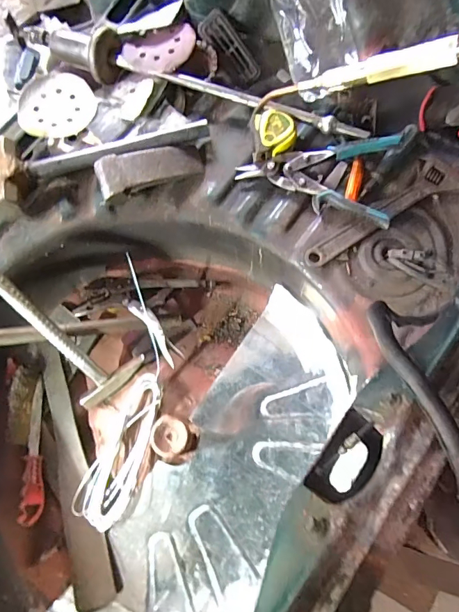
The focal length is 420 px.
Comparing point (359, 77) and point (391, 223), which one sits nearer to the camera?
point (359, 77)

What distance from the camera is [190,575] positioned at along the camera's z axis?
0.602 metres

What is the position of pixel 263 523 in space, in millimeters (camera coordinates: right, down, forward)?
(51, 319, 617)

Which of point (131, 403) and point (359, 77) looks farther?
point (131, 403)

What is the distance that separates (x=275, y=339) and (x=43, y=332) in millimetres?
352

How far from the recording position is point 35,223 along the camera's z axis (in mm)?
648

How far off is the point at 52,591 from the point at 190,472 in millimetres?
264

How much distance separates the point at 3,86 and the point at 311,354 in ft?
3.436

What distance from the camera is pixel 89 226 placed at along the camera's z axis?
2.135 feet

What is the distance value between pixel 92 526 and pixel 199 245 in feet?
1.520

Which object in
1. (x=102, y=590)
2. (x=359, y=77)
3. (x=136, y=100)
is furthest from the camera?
(x=136, y=100)

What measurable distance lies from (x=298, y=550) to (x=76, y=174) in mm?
600

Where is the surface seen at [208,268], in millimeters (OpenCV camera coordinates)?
(-38, -66, 747)

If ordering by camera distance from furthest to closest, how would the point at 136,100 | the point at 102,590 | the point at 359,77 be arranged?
the point at 136,100 → the point at 102,590 → the point at 359,77

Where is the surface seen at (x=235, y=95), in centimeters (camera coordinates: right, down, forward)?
(0.9, -32.7, 65.2)

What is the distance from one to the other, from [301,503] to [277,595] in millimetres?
61

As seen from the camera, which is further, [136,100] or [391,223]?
[136,100]

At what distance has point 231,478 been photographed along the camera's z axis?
0.628m

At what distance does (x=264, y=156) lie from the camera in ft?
2.067

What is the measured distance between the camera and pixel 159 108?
2.193ft

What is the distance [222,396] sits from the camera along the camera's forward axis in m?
0.659

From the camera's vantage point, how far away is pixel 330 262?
595 millimetres

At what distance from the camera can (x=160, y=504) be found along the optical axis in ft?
2.032
